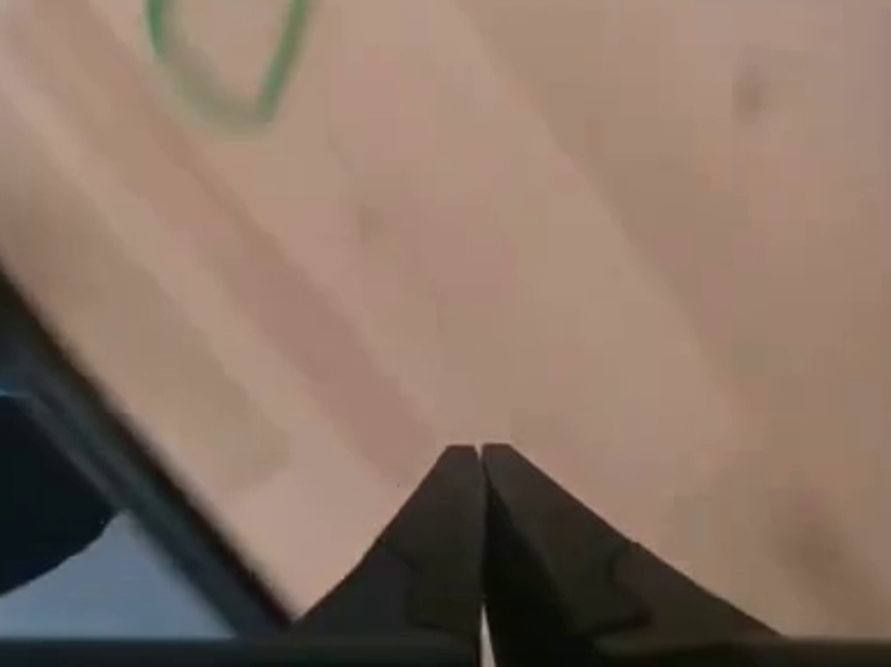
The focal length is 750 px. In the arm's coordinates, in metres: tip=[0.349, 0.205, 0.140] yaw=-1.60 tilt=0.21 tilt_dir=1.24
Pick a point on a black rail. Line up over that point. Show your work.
Black rail: at (95, 423)
Going straight down, the gripper lands at: (518, 279)
Gap right in the image: about -0.154 m
Gap up in the image: about -0.061 m
Image right, in the arm's axes = (cos(yaw), sin(yaw)) = (cos(-1.60), sin(-1.60)) = (-0.029, -1.000)
Image up, in the arm's axes = (-sin(yaw), cos(yaw)) = (1.000, -0.029)
Move = gap right * image right + gap up * image up = -0.154 * (-0.029, -1.000) + (-0.061) * (1.000, -0.029) = (-0.057, 0.156) m
New position = tip + move = (0.349, 0.205) + (-0.057, 0.156) = (0.292, 0.361) m
Length of the move = sqrt((-0.057)^2 + 0.156^2) = 0.166 m
Already lined up (within 0.02 m)? 0.166 >= 0.02, so no
